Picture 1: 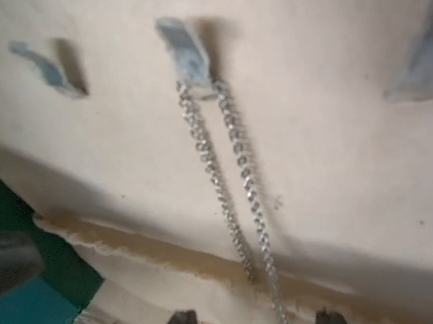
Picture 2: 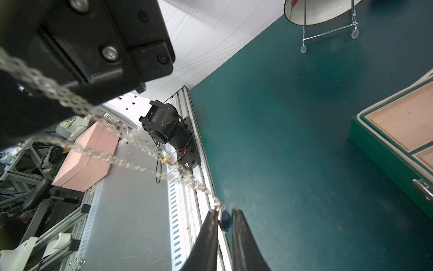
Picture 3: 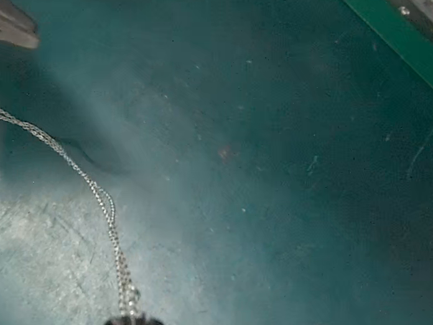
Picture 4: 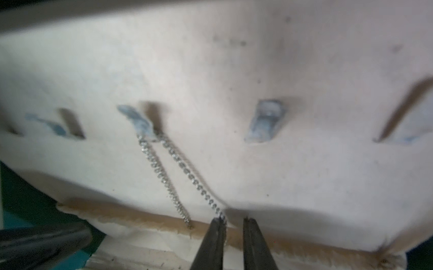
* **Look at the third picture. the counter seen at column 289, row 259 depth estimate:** 235 mm
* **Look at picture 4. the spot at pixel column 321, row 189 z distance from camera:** 71 mm
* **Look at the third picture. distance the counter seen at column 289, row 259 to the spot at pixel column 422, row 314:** 64 mm
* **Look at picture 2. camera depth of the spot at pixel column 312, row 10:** 377 mm
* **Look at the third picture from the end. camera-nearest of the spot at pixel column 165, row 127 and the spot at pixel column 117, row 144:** the spot at pixel column 165, row 127
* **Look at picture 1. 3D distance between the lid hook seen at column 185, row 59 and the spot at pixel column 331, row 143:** 36 mm
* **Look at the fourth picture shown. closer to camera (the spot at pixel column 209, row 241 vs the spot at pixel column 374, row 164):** the spot at pixel column 374, row 164
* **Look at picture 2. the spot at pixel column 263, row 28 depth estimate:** 626 mm
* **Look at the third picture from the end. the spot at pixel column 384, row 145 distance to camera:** 205 mm
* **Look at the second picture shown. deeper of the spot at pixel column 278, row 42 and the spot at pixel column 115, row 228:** the spot at pixel column 278, row 42
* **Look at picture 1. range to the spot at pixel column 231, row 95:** 77 mm
